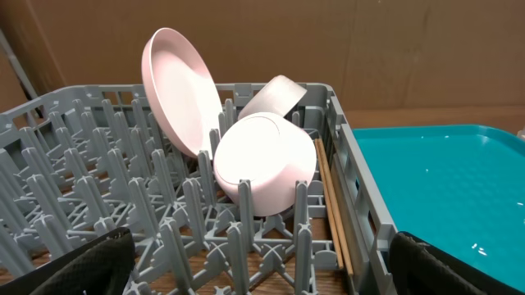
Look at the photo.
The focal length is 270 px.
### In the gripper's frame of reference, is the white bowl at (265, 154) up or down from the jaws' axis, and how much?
down 5.0 centimetres

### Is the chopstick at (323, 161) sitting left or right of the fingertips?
right

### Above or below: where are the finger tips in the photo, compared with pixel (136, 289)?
above

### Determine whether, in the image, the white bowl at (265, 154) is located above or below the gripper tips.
above

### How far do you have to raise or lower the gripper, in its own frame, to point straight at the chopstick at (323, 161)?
down 11.3 centimetres

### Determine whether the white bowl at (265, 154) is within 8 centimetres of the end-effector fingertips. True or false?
false

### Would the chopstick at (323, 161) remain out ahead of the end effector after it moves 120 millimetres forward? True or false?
true

